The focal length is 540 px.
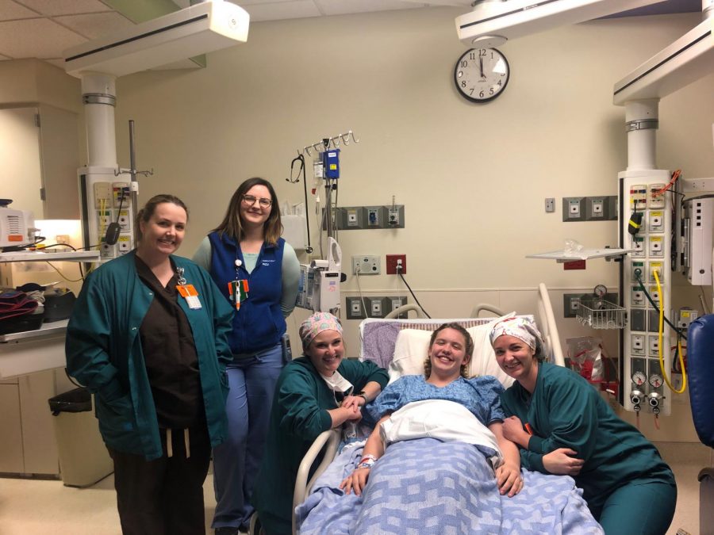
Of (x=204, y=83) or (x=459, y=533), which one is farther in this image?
(x=204, y=83)

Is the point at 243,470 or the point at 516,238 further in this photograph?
the point at 516,238

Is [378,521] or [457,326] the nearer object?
[378,521]

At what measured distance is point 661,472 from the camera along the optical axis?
1.78 meters

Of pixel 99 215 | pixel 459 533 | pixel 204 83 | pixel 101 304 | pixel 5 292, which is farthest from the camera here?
pixel 204 83

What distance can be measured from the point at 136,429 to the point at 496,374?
1.51 metres

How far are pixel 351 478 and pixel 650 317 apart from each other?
6.57 feet

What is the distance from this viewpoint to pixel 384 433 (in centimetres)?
196

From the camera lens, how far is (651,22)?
3209mm

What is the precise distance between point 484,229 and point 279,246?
1.50 metres

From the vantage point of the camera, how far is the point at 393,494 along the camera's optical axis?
1495mm

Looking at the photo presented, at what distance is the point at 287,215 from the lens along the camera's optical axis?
342 cm

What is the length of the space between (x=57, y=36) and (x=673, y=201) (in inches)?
138

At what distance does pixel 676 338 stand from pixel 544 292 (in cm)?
102

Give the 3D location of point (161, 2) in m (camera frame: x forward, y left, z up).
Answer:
(3.08, 1.11, 1.51)

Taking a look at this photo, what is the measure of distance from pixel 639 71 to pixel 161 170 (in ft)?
9.57

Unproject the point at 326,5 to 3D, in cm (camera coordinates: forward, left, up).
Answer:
(326, 18, 158)

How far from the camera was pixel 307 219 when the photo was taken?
3.53 metres

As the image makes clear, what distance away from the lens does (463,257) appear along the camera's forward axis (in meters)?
3.41

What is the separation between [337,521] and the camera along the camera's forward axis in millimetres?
1590

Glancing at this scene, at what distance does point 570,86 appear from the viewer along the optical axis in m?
3.28

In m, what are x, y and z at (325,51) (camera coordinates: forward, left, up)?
(3.44, 0.20, 1.37)

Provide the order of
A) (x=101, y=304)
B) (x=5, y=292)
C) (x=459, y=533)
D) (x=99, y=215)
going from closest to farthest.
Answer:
(x=459, y=533), (x=101, y=304), (x=5, y=292), (x=99, y=215)
